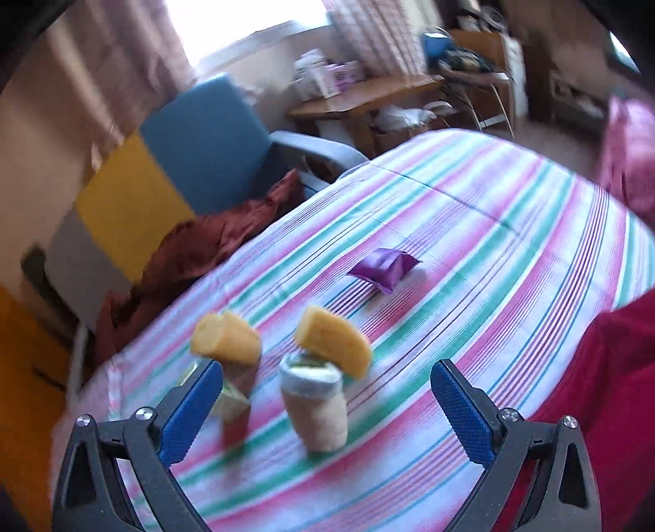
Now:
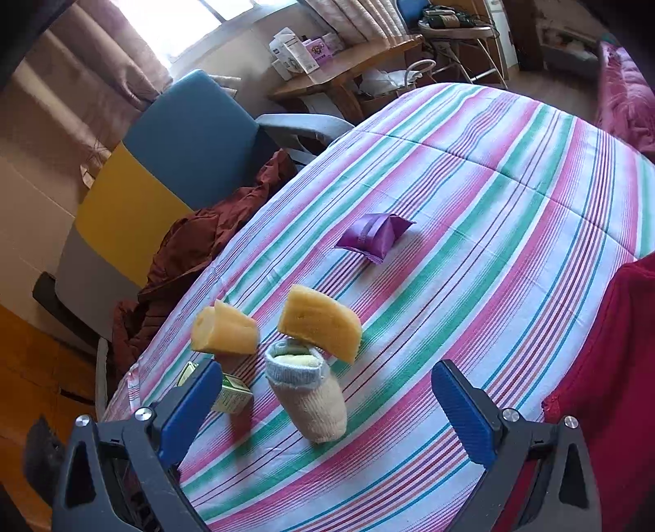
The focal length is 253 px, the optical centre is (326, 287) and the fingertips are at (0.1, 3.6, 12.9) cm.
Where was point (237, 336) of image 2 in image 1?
[241, 345]
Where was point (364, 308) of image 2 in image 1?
[369, 333]
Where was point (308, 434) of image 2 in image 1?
[312, 442]
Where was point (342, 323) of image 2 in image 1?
[357, 343]
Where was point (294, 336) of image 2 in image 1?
[311, 351]
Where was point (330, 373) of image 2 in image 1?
[341, 387]
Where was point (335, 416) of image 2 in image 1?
[339, 427]
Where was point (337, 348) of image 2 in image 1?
[351, 365]
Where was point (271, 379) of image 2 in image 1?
[285, 388]
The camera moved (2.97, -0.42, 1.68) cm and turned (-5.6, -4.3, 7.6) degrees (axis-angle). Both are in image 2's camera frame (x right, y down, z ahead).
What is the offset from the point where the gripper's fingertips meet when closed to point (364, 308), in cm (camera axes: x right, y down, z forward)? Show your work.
Same point in image 1: (369, 333)
Lens distortion: small
Without the rotation = (369, 333) rotated by (5.6, 4.3, -7.6) degrees = (392, 301)
Parallax in x = 392 − 364 = 28 px
Pixels from centre = 392 − 326 = 66 px
Depth = (focal length × move right − pixels from centre × move ahead) / parallax = (253 × 2.97 − 66 × 1.68) / 28 = (751.41 − 110.88) / 28 = 640.53 / 28 = 22.9 cm
Right of the camera = (x − centre x) × depth / focal length = (364 − 326) × 22.9 / 253 = 3.4 cm
Down from the camera = (y − centre y) × depth / focal length = (308 − 287) × 22.9 / 253 = 1.9 cm
From the fingertips = (right, down, depth) − fingertips = (3.4, 1.9, 22.9) − (0.1, 3.6, 12.9) = (3.3, -1.7, 10.0) cm
Between the fingers? no
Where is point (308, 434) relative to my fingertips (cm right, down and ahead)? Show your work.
Same point in image 1: (312, 442)
Lens distortion: too large to triangulate
Depth ≈ 16.0 cm
Right of the camera ≈ -1.3 cm
Down from the camera ≈ 10.6 cm
From the fingertips = (right, down, depth) − fingertips = (-1.3, 10.6, 16.0) − (0.1, 3.6, 12.9) = (-1.4, 7.0, 3.1) cm
Between the fingers? no
